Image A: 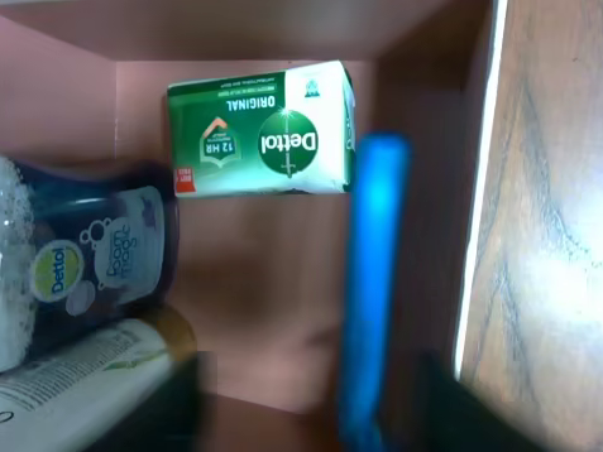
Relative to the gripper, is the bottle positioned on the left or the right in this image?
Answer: Left.
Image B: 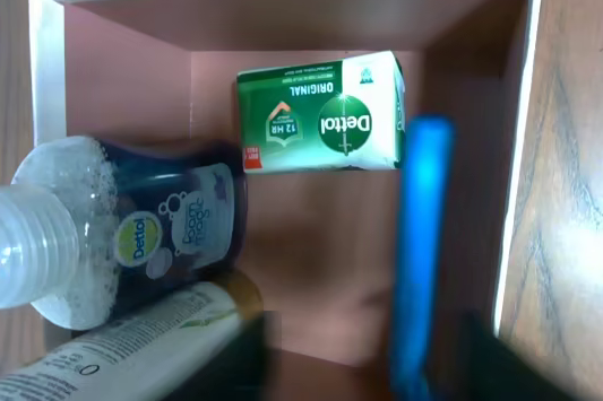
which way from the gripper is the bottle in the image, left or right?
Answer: Left.
